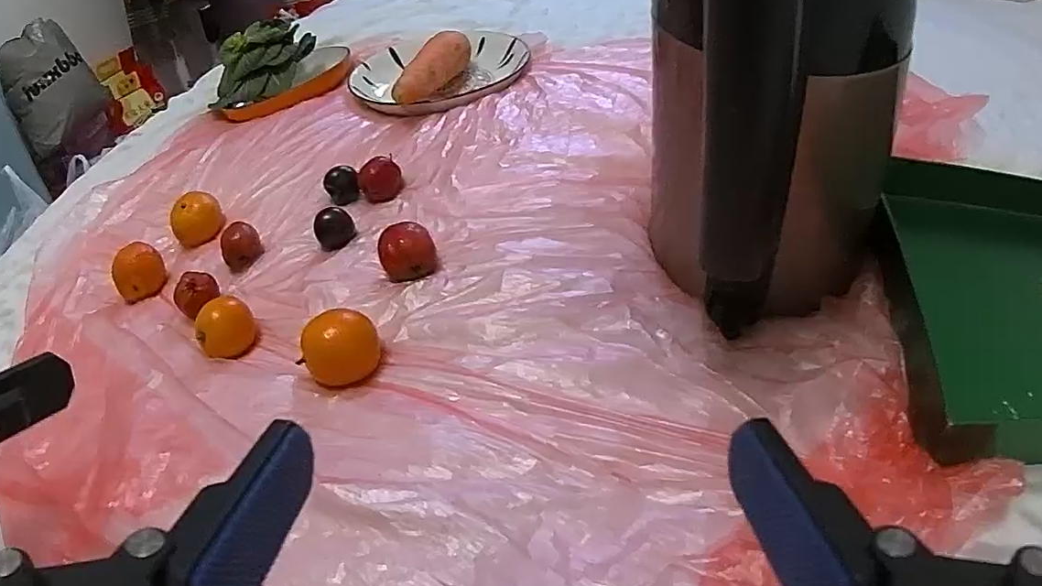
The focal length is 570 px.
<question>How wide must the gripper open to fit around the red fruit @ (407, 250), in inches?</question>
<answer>1.3</answer>
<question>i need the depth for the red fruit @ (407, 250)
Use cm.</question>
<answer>31.5</answer>
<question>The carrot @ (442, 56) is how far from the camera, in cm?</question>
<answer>53.7</answer>
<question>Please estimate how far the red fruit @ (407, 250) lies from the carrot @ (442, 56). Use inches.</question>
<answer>11.8</answer>
